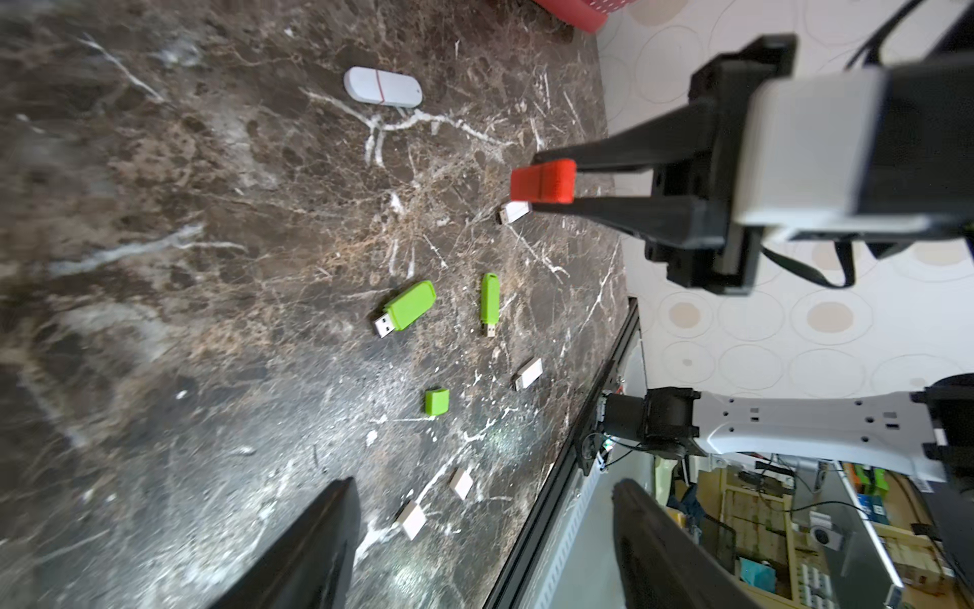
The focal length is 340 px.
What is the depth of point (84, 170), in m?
0.125
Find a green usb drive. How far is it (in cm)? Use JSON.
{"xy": [404, 309], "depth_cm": 23.3}
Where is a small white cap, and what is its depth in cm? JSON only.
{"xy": [461, 483], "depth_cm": 28.3}
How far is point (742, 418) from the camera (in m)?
0.404
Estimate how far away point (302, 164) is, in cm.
18.8
